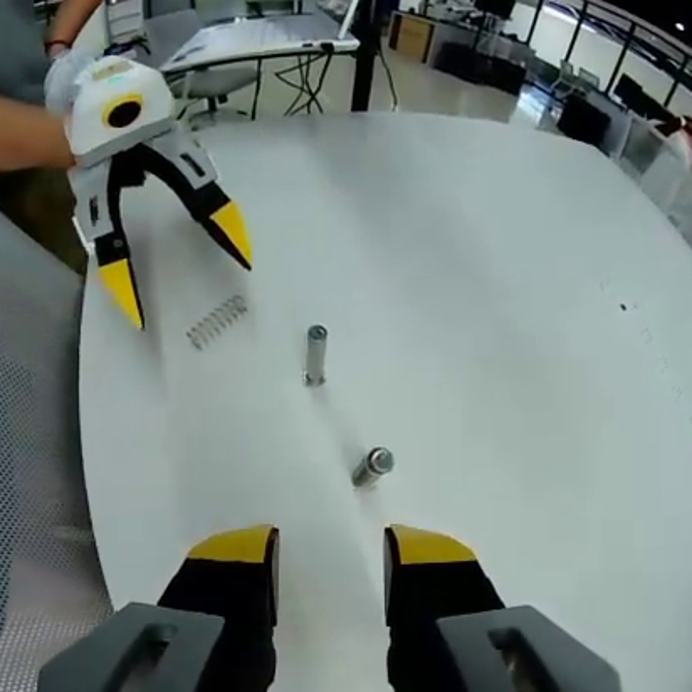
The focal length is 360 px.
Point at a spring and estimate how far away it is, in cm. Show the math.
Position in the image: (222, 318)
Edge pixels: (192, 342), (242, 299)
Size in the image = √((242 − 192)² + (342 − 299)²) = 66 px
Actual size ≈ 5.5 cm
Depth = focal length × actual size / size in the image = 360 × 5.5 / 66 = 30.0 cm
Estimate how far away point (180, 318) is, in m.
0.28
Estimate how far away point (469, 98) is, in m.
2.74
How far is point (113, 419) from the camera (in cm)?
23.4
